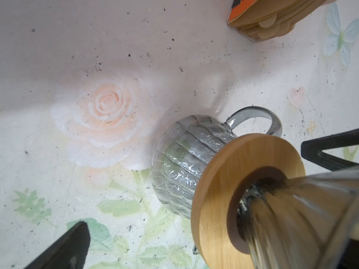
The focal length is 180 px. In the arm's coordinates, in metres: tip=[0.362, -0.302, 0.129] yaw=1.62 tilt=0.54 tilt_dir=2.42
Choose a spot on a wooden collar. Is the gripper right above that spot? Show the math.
Wooden collar: at (217, 197)
Where the gripper would land: (135, 168)
Error right in the picture ≈ 0.030 m
Error up in the picture ≈ 0.010 m (measured in the arm's xy plane; from this camera angle, the point appears below the landing spot)
Picture right, in the arm's axes = (cos(yaw), sin(yaw)) = (cos(1.62), sin(1.62)) = (-0.049, 0.999)
Picture up, in the arm's axes = (-sin(yaw), cos(yaw)) = (-0.999, -0.049)
Move = error right · picture right + error up · picture up = 0.030 · (-0.049, 0.999) + 0.010 · (-0.999, -0.049) = (-0.011, 0.029) m
Goal = tip + move = (0.362, -0.302) + (-0.011, 0.029) = (0.351, -0.273) m
Length of the move = √((-0.011)² + 0.029²) = 0.031 m
Lined up (within 0.02 m)? 0.031 ≥ 0.02, so no
